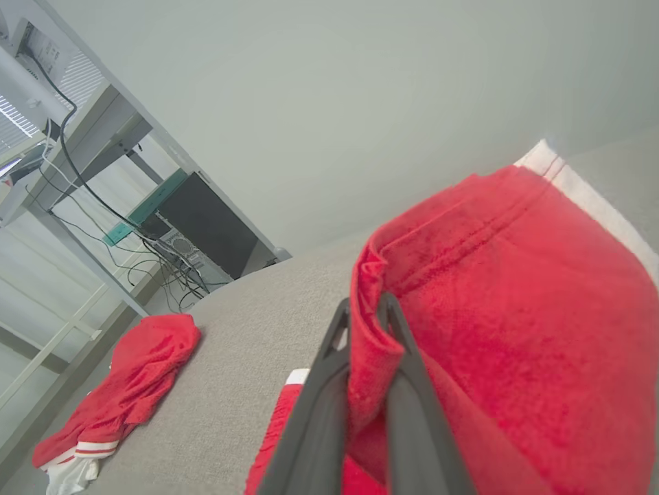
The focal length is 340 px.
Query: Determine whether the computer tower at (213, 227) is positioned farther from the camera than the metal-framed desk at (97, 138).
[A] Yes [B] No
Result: A
